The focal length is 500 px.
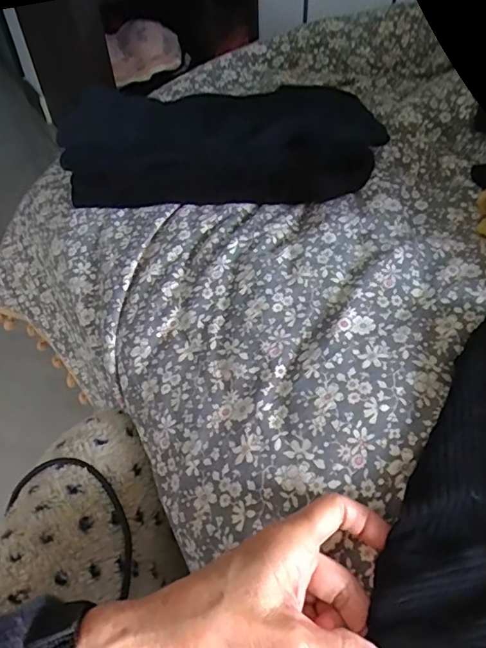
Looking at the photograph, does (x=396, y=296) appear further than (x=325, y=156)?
No

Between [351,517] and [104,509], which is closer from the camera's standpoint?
[351,517]

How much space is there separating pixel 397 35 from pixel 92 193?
429 millimetres

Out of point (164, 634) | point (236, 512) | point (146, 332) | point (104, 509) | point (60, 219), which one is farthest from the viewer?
point (60, 219)

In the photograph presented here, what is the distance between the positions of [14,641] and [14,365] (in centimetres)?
94.9

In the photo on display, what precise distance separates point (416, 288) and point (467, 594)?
21.1 centimetres

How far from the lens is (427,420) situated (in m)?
0.312

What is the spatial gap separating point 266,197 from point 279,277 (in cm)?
10.9

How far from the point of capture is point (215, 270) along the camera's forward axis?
426 mm

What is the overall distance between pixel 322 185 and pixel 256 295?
139 millimetres

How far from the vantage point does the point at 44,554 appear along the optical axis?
0.355 metres

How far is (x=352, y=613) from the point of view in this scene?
10.55 inches

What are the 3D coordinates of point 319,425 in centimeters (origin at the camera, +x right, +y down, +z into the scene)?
(4.9, 6.5, 32.0)

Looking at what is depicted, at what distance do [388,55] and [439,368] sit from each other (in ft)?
1.561

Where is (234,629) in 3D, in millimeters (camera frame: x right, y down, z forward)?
(-4, 136, 224)

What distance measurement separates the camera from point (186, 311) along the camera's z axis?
1.352 feet

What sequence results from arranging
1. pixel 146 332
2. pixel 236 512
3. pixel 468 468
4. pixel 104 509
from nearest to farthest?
pixel 468 468 → pixel 236 512 → pixel 104 509 → pixel 146 332

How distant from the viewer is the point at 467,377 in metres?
0.311

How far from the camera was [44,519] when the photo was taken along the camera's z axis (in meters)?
0.366

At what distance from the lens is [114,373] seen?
418mm

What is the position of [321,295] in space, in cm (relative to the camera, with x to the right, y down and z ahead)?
(6.0, -2.2, 38.7)

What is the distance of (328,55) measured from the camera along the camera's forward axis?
2.104ft

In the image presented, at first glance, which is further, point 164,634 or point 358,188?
point 358,188
